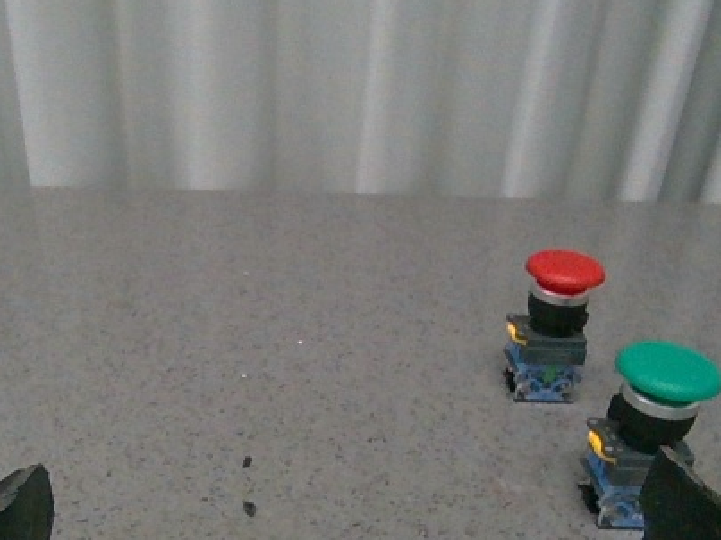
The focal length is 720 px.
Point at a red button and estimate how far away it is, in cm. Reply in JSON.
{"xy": [566, 272], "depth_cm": 35.5}
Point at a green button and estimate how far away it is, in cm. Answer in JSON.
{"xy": [670, 374], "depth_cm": 27.2}
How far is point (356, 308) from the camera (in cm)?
48.2
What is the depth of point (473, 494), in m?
0.32
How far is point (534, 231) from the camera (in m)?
0.62
